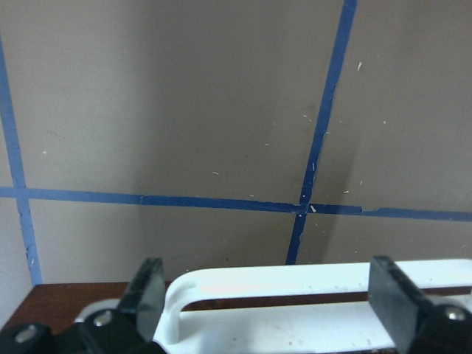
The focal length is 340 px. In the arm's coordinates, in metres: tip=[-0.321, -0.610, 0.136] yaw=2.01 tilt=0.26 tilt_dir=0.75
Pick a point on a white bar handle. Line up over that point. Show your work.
White bar handle: at (295, 276)
Where the gripper would land: (245, 152)
Offset right in the picture ≈ 0.015 m
Offset up in the picture ≈ -0.014 m
Picture right, in the arm's axes = (cos(yaw), sin(yaw)) = (cos(2.01), sin(2.01)) = (-0.425, 0.905)
Picture up, in the arm's axes = (-sin(yaw), cos(yaw)) = (-0.905, -0.425)
Move = offset right · picture right + offset up · picture up = 0.015 · (-0.425, 0.905) + (-0.014) · (-0.905, -0.425) = (0.006, 0.020) m
New position = tip + move = (-0.321, -0.610) + (0.006, 0.020) = (-0.315, -0.590) m
Distance to move = √(0.006² + 0.020²) = 0.021 m
Already lined up (within 0.02 m)? 0.021 ≥ 0.02, so no
